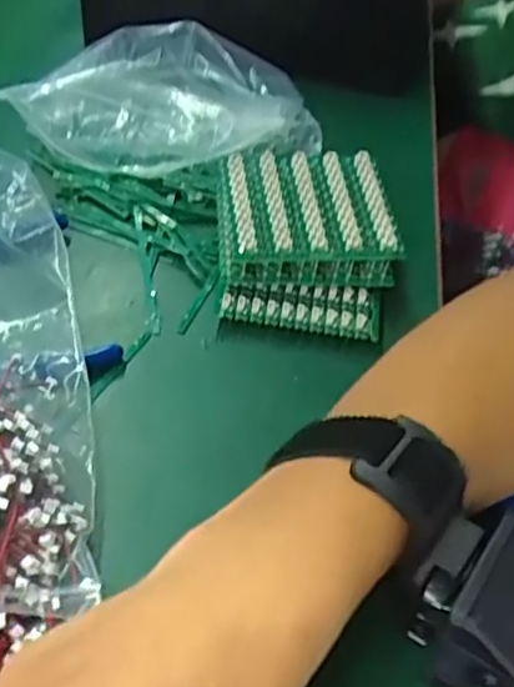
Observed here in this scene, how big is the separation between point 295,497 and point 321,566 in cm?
2.6

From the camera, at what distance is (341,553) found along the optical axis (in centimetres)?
21.1

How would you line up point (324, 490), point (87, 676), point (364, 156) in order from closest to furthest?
point (87, 676) → point (324, 490) → point (364, 156)

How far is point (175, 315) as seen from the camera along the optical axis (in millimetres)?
379

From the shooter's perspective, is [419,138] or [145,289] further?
[419,138]

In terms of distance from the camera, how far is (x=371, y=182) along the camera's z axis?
16.11 inches

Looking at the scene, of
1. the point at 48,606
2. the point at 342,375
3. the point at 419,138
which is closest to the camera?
the point at 48,606

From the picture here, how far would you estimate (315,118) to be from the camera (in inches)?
18.78

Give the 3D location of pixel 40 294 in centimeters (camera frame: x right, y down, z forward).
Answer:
(-10.6, -2.4, 36.1)

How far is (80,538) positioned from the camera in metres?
0.28

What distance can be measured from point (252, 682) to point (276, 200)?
262 mm

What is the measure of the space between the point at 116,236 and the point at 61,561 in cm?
19.9

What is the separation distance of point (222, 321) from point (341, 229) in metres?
0.08

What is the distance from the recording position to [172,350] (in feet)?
1.21

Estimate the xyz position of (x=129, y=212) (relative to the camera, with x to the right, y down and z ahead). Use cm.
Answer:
(-7.3, -7.4, 42.2)

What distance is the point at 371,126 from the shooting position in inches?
19.05

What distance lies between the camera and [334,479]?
0.23 m

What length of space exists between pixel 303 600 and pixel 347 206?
240 millimetres

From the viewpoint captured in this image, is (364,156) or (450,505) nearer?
(450,505)

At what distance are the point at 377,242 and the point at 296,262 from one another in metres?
0.04

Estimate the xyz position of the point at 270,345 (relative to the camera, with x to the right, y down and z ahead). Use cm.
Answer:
(0.7, 0.1, 37.5)

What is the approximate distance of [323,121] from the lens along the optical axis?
0.48m
